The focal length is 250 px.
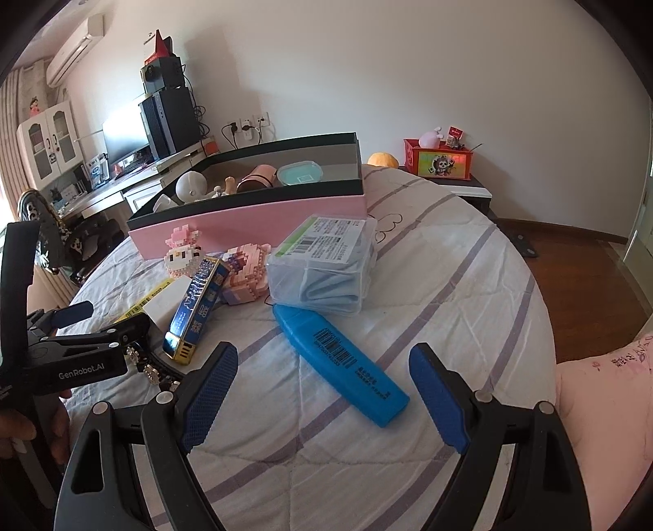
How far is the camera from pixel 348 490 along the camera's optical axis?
0.083 meters

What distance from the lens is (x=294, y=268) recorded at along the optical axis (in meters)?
0.143

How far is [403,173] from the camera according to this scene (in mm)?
343

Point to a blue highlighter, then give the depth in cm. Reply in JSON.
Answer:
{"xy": [339, 360], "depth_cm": 12.7}

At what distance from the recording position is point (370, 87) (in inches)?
39.36

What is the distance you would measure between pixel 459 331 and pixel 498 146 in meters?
1.567

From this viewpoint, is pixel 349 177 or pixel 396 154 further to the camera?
pixel 396 154

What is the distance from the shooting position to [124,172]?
122.8 cm

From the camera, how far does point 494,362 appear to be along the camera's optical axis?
11.6 centimetres

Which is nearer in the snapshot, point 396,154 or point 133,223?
point 133,223

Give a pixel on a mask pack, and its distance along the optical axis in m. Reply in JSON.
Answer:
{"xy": [327, 262], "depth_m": 0.141}

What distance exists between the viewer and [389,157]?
1.022 meters

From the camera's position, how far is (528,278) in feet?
0.522

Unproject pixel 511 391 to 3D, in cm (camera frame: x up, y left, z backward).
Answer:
(-6.2, -10.6, -10.0)

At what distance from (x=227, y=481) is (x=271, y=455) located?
0.029 metres

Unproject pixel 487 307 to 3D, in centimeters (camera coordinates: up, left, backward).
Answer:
(-1.9, -11.4, -14.6)

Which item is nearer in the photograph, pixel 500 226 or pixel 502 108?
pixel 502 108

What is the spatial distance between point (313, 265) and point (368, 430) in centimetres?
9.3

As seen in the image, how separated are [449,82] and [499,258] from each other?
1354 mm
